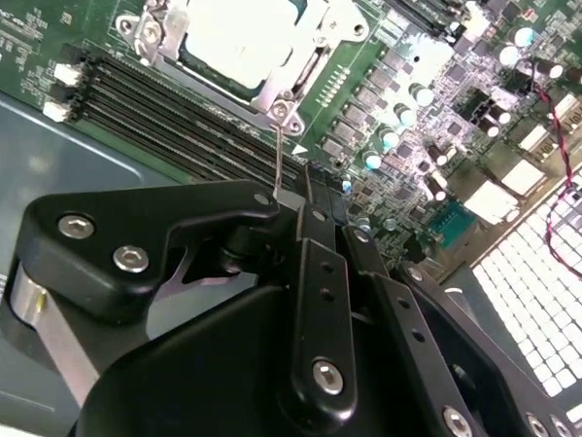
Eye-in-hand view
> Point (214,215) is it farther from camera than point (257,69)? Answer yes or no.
no
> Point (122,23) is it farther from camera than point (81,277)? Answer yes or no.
yes
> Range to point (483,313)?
Estimated at 7.4 inches.
